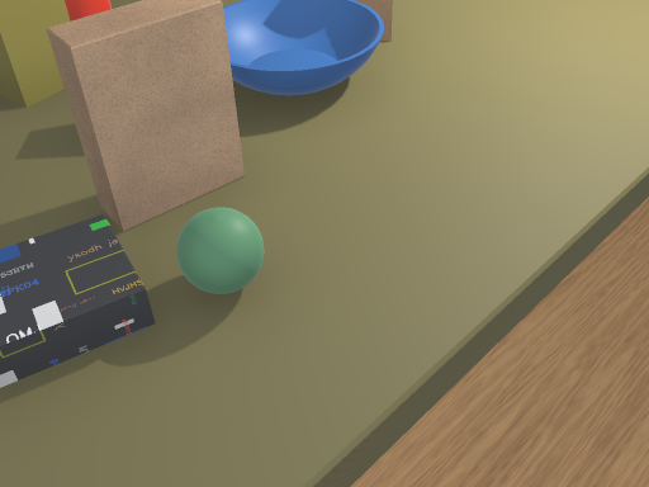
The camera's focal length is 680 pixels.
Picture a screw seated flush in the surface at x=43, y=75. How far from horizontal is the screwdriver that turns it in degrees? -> 0 deg
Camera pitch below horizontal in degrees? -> 41 deg
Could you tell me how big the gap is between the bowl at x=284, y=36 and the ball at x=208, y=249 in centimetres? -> 13 cm
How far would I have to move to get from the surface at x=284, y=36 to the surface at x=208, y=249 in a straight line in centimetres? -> 28 cm
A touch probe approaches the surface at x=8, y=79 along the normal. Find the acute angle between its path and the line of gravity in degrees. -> 90 deg
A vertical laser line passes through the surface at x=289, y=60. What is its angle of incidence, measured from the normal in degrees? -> 0 deg
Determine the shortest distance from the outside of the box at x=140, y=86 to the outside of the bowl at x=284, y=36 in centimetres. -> 5 cm
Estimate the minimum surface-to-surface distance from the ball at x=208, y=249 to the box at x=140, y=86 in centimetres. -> 5 cm
